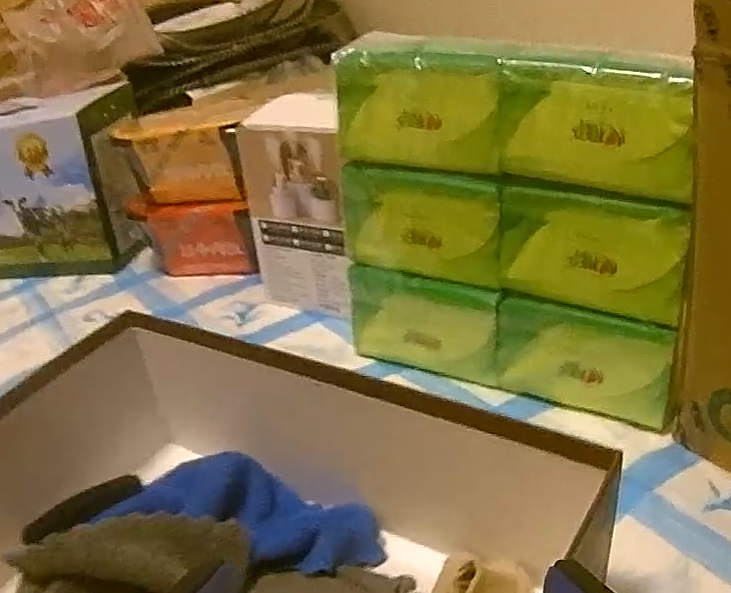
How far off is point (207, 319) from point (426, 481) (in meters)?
0.373

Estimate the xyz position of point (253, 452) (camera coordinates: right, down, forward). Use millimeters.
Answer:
(-73, 101, 479)

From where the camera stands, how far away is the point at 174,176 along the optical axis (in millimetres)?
749

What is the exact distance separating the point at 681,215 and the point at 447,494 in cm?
22.0

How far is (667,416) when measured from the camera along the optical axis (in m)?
0.483

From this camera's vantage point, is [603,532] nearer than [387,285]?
Yes

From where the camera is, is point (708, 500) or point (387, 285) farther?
point (387, 285)

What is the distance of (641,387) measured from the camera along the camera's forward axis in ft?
1.591

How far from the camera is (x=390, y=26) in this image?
1406 millimetres

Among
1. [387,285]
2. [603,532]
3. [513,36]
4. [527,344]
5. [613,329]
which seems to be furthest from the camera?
[513,36]

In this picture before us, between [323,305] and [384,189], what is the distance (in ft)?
0.553

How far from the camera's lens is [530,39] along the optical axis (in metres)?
1.132

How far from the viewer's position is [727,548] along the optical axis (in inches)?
14.98

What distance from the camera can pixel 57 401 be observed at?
45.2cm

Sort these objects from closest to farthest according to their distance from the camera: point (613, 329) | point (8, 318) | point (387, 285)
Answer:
point (613, 329), point (387, 285), point (8, 318)

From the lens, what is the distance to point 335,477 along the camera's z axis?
43.9 cm

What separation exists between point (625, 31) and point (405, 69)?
0.630 meters

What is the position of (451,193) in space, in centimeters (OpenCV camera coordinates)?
(5.9, -7.2, 51.8)

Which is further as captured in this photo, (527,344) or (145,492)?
(527,344)

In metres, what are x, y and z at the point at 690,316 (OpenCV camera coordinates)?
(0.203, 0.009, 0.441)

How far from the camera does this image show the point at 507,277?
1.696 ft

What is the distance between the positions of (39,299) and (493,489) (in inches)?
25.01

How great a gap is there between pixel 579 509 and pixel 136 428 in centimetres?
31.8
